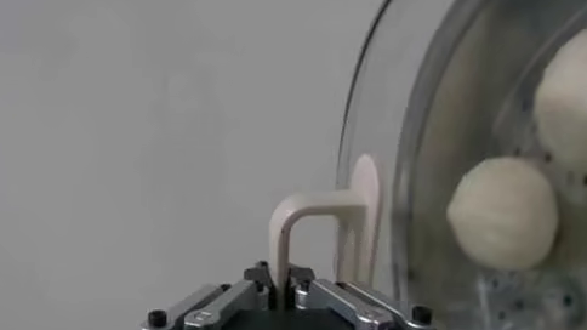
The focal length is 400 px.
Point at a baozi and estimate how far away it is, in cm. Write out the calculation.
Position in the image: (502, 212)
Edge pixels: (492, 267), (514, 158)
Span in the image = √((514 − 492)² + (267 − 158)²) = 111 px
True span ≈ 7.3 cm
Depth = focal length × true span ÷ span in the image = 400 × 7.3 ÷ 111 = 26.3 cm
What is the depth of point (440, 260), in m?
0.32
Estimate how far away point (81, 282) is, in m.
0.52
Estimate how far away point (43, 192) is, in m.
0.50
